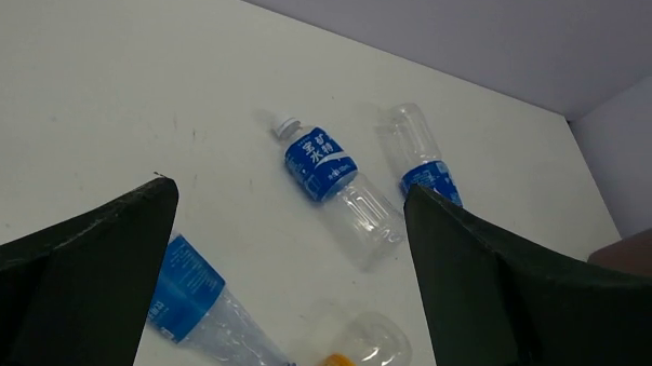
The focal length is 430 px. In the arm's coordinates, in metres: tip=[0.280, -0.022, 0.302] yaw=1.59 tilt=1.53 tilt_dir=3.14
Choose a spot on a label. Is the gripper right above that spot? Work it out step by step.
Label: at (189, 287)
Where the gripper would land: (147, 345)
Gap right in the image ≈ 0.017 m
Gap up in the image ≈ 0.037 m
Image right, in the arm's axes = (cos(yaw), sin(yaw)) = (cos(1.59), sin(1.59)) = (-0.019, 1.000)
Image up, in the arm's axes = (-sin(yaw), cos(yaw)) = (-1.000, -0.019)
Move = gap right × image right + gap up × image up = 0.017 × (-0.019, 1.000) + 0.037 × (-1.000, -0.019) = (-0.037, 0.016) m
Goal = tip + move = (0.280, -0.022) + (-0.037, 0.016) = (0.243, -0.006) m
Length of the move = √((-0.037)² + 0.016²) = 0.040 m
Lined up (within 0.02 m)? 0.040 ≥ 0.02, so no
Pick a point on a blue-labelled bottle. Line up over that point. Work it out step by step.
Blue-labelled bottle: at (362, 219)
Where the gripper would land: (147, 345)
Gap right in the image ≈ 0.223 m
Gap up in the image ≈ 0.165 m
Image right, in the arm's axes = (cos(yaw), sin(yaw)) = (cos(1.59), sin(1.59)) = (-0.019, 1.000)
Image up, in the arm's axes = (-sin(yaw), cos(yaw)) = (-1.000, -0.019)
Move = gap right × image right + gap up × image up = 0.223 × (-0.019, 1.000) + 0.165 × (-1.000, -0.019) = (-0.169, 0.220) m
Goal = tip + move = (0.280, -0.022) + (-0.169, 0.220) = (0.111, 0.198) m
Length of the move = √((-0.169)² + 0.220²) = 0.277 m
Lined up to begin with (within 0.02 m)? 0.277 ≥ 0.02, so no
